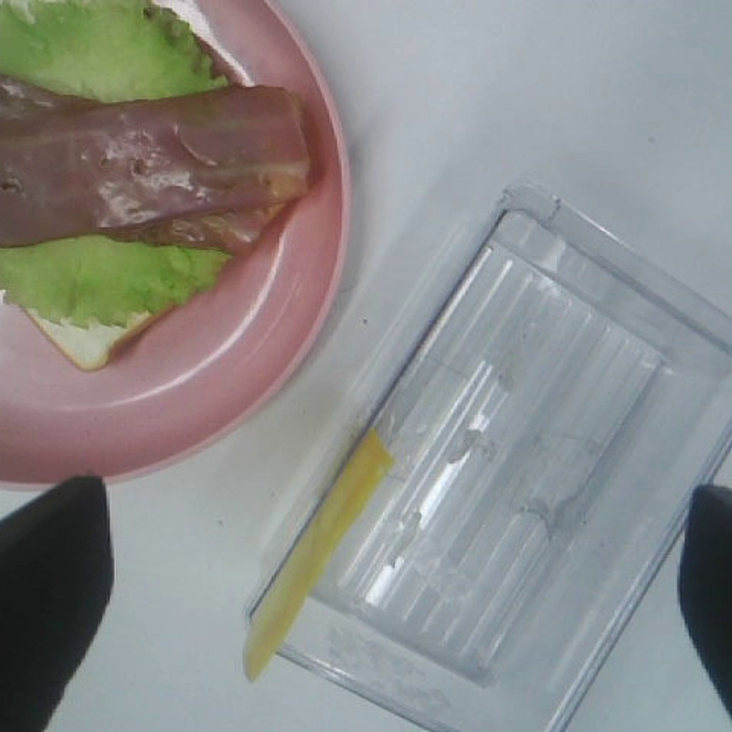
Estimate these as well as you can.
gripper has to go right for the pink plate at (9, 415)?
No
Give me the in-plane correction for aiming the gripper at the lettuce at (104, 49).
Left by 10 cm, up by 7 cm
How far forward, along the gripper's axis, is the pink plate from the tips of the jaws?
Roughly 16 cm
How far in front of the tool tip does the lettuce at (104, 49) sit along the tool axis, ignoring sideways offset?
Roughly 19 cm
